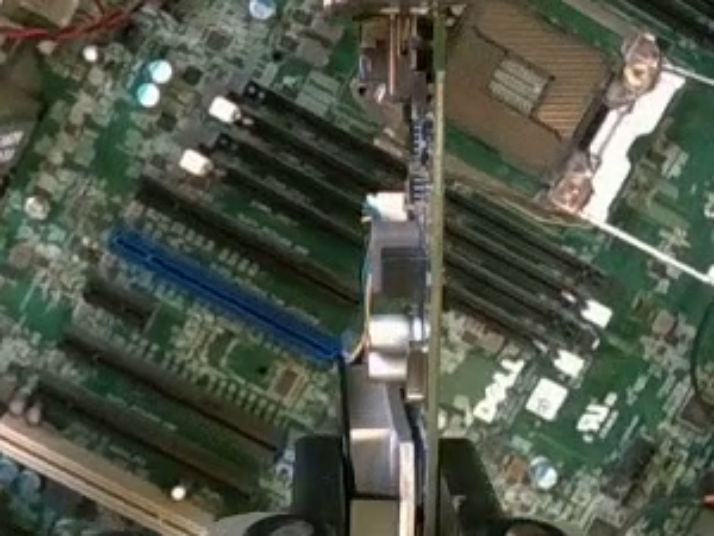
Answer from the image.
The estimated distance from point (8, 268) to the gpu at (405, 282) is two hundred twenty-five millimetres.
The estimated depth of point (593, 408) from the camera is three hundred fifty-three millimetres.
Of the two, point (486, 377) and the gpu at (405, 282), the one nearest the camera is the gpu at (405, 282).
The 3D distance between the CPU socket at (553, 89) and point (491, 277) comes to seventy millimetres.
